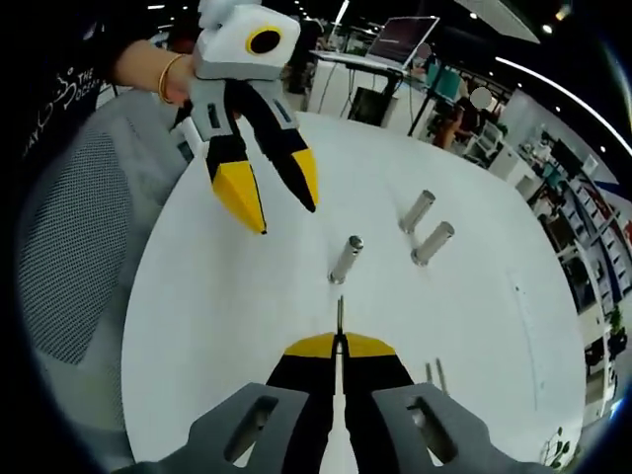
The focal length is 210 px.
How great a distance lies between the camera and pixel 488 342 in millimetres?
200

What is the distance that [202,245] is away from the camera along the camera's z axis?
0.19 meters

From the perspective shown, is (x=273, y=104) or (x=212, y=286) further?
(x=212, y=286)

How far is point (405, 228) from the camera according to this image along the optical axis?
0.28m

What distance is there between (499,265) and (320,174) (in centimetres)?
36.6

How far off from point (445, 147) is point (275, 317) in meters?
2.35

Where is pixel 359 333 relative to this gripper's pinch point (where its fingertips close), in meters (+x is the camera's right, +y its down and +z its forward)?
(0.025, 0.024, 0.057)

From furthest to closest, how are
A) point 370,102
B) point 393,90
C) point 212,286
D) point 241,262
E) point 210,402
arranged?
1. point 370,102
2. point 393,90
3. point 241,262
4. point 212,286
5. point 210,402

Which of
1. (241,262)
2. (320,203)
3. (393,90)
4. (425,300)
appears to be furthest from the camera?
(393,90)

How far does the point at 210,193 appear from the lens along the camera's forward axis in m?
0.24

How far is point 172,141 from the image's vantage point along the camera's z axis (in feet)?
0.75

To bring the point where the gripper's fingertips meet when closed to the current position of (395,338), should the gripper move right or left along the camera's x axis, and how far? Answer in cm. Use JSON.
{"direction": "right", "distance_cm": 6.2}

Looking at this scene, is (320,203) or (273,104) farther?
(320,203)

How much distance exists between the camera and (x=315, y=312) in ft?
0.61

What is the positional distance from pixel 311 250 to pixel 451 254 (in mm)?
210

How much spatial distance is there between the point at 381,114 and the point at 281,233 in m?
0.78

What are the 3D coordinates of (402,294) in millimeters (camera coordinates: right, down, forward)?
(81, 59, 218)

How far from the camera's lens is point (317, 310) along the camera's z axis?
0.19 metres

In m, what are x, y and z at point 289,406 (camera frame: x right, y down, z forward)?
(-0.011, 0.047, 0.045)

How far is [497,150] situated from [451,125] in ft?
5.71

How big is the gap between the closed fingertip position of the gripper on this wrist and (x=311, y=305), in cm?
6.6

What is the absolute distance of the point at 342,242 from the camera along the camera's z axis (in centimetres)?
24.0

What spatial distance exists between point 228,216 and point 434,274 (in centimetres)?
26.4

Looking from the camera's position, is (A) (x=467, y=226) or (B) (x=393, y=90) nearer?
(A) (x=467, y=226)

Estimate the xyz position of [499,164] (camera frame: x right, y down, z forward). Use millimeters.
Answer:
(2735, -1240, 2371)

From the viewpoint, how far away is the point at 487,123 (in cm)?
250.5

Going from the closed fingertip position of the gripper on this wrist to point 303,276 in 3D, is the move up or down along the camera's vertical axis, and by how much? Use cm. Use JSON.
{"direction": "up", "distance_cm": 2.8}
